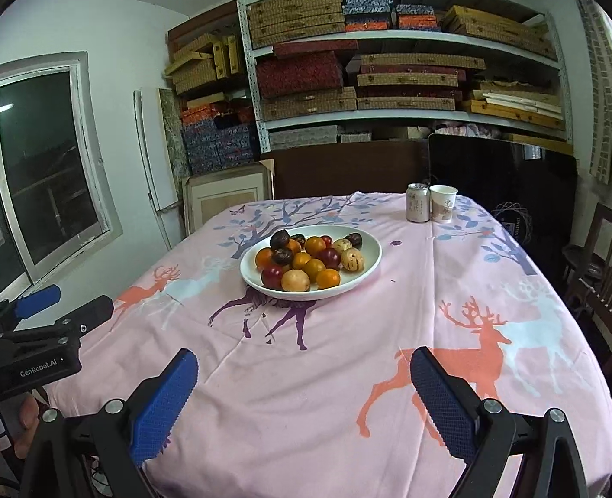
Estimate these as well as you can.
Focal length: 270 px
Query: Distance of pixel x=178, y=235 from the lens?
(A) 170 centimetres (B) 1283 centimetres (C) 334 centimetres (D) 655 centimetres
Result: A
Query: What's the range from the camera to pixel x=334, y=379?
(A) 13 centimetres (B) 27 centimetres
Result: B
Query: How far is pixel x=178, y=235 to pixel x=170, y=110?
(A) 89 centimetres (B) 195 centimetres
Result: A
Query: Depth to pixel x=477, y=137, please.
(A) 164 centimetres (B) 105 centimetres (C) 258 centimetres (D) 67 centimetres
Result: B
